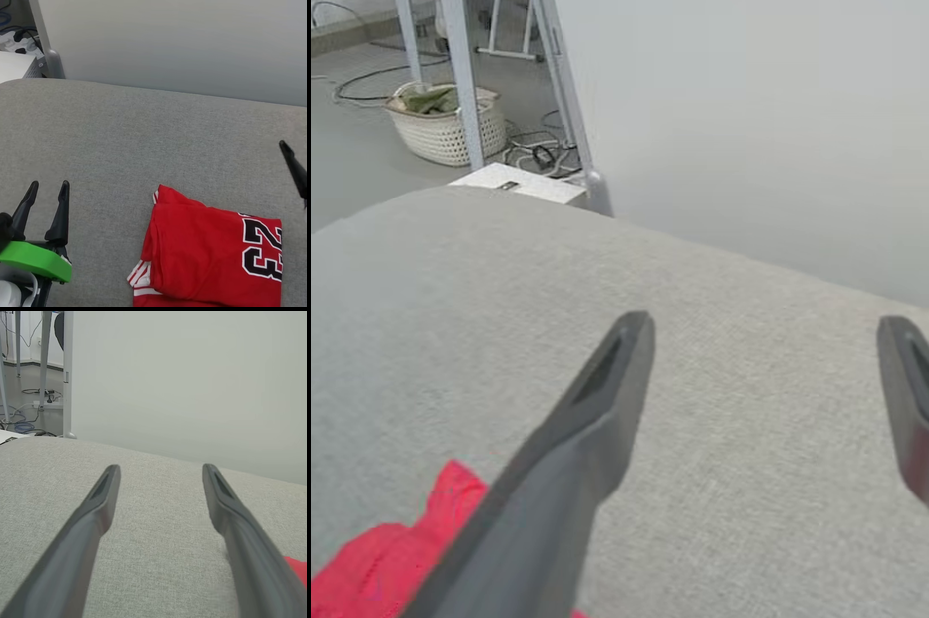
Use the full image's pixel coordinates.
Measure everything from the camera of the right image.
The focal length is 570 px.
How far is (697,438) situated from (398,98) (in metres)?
1.578

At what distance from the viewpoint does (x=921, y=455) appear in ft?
0.248

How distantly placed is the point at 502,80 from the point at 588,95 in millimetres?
1583

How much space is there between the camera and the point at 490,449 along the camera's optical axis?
354 millimetres

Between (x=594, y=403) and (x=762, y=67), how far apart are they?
23.17 inches

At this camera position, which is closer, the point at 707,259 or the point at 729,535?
the point at 729,535

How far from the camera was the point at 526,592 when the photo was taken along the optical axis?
6.6cm

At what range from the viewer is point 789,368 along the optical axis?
1.173 ft

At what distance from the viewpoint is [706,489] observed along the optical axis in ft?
0.985

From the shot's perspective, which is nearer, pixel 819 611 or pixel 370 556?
pixel 819 611

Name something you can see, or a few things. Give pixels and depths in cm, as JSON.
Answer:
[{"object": "garment", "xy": [347, 614], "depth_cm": 26.3}]

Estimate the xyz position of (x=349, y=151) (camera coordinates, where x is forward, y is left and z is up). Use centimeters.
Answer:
(191.0, 81.9, 48.9)

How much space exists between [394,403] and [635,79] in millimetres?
524

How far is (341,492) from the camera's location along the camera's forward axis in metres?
0.357

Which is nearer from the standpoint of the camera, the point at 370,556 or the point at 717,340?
the point at 370,556

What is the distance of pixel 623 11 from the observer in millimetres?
688

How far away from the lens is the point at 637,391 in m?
0.095

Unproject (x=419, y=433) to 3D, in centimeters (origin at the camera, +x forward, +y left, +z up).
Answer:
(37.6, 11.8, -7.4)
